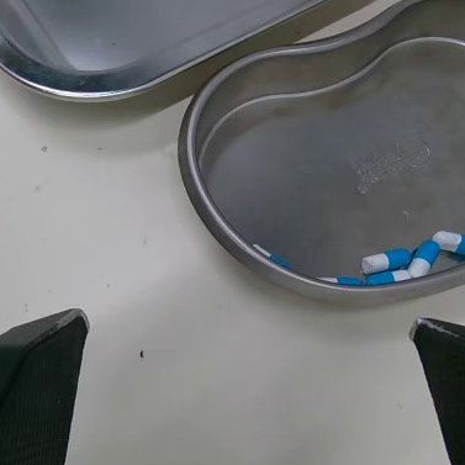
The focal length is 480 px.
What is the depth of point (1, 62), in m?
0.18
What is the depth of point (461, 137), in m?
0.21
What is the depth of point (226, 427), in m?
0.17
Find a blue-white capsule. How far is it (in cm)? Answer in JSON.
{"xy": [395, 259], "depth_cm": 18.2}
